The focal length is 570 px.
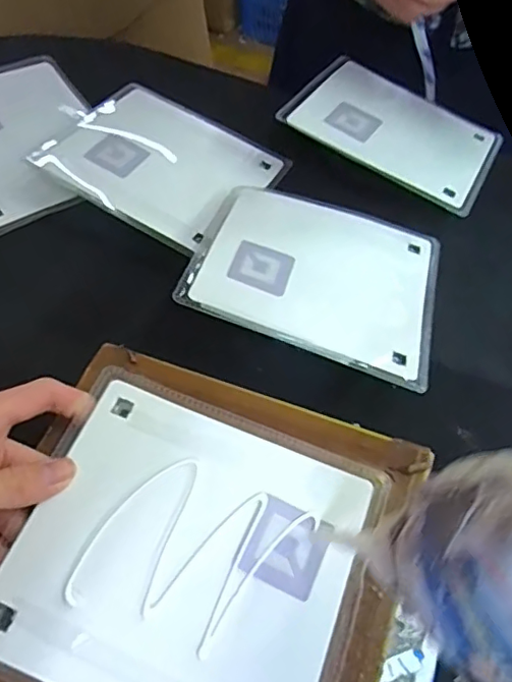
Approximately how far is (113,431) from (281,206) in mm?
224

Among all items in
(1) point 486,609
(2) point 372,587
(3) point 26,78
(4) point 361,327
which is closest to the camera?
(1) point 486,609

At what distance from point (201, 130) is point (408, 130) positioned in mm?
180

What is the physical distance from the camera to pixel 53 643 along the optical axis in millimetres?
258

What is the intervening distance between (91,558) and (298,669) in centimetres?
11.0

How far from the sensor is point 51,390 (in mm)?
306

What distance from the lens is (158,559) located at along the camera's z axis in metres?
0.28

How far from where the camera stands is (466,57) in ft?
1.86

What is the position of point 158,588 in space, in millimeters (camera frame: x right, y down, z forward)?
(-47, 119, 272)

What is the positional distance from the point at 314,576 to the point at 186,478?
8.1 cm

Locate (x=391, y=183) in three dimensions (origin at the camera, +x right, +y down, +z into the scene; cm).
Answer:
(10.9, -12.7, 45.8)

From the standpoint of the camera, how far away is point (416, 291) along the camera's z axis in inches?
16.24

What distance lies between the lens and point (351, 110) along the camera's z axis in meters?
0.49

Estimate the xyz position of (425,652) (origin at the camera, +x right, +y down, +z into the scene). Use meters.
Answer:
(0.094, 0.172, 0.312)

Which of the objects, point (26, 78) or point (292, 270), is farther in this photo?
point (26, 78)

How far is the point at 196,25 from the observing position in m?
0.86

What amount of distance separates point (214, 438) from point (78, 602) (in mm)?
103

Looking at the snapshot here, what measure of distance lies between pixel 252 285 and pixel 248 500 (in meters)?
0.15

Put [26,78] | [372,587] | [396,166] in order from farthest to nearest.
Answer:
[26,78], [396,166], [372,587]

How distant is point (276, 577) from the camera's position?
279 mm

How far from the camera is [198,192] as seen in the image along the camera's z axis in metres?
0.46

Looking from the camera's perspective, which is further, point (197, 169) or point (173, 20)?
point (173, 20)

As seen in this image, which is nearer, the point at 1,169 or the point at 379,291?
the point at 379,291
